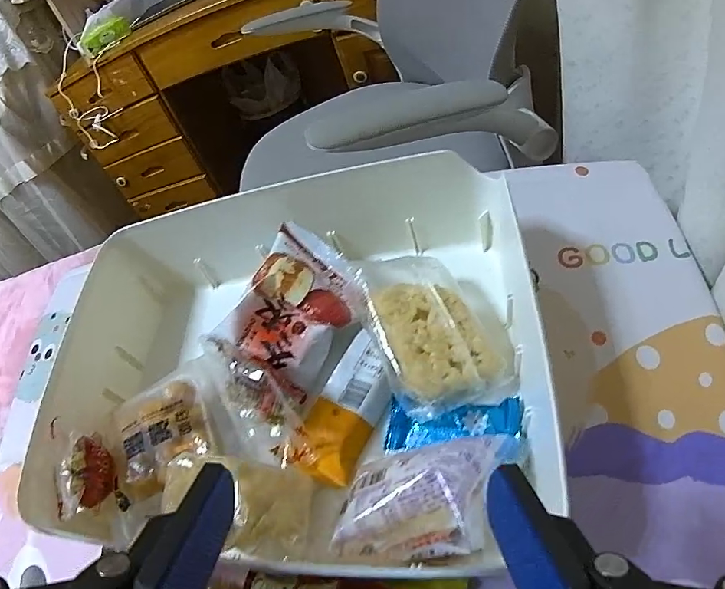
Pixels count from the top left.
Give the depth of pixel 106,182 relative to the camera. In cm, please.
Its depth is about 141.4 centimetres.
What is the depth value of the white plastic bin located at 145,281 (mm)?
It's roughly 386 millimetres from the lens.
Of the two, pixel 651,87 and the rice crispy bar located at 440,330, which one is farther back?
Pixel 651,87, by depth.
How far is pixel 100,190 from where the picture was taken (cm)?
139.3 centimetres from the camera.
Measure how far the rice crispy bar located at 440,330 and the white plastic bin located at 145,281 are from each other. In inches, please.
approx 10.5 inches
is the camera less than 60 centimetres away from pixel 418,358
Yes
